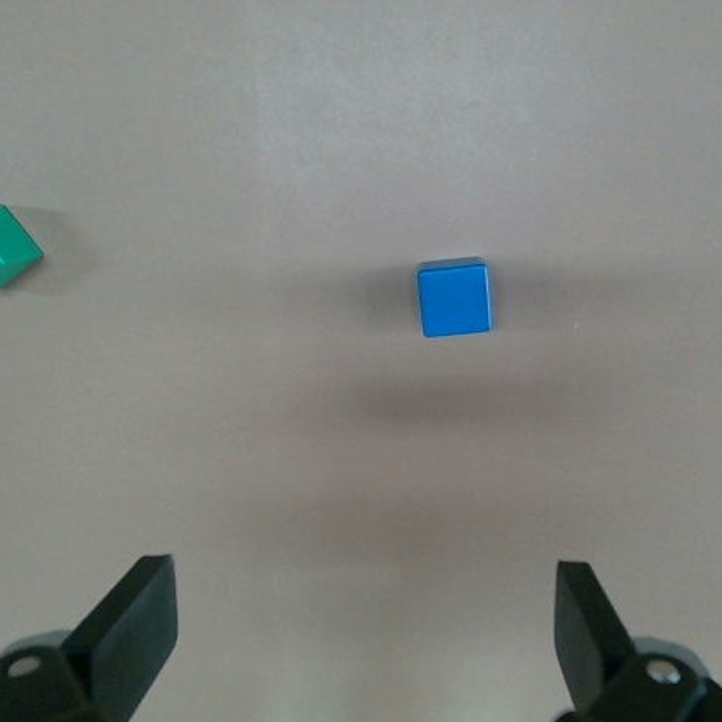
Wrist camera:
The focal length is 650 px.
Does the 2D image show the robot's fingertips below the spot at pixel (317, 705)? no
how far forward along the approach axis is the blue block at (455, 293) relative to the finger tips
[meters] 0.306 meters
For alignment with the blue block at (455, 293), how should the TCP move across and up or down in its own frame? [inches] right by 1.7 inches and up by 2.2 inches
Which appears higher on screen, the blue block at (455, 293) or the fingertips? the blue block at (455, 293)
